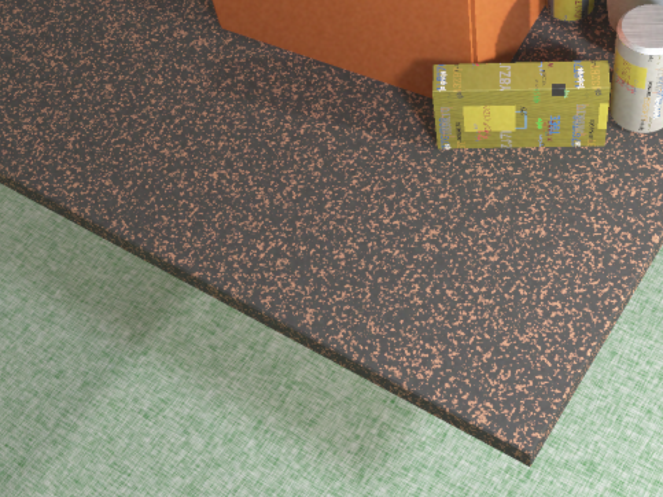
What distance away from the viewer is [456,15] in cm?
106.8

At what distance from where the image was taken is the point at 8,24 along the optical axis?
1.345 m

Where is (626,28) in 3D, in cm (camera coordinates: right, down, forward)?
(27.9, -20.9, 104.6)

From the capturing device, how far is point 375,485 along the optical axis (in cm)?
164.2

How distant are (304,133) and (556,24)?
30.7 centimetres

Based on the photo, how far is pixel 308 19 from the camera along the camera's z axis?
119.6 centimetres

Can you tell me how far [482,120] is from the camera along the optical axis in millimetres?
1108

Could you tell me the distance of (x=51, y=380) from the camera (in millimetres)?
1822

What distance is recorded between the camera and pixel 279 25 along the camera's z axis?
4.038 ft

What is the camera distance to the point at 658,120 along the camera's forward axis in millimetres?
1107

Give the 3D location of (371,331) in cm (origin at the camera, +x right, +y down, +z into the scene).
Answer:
(3.7, 7.7, 104.4)
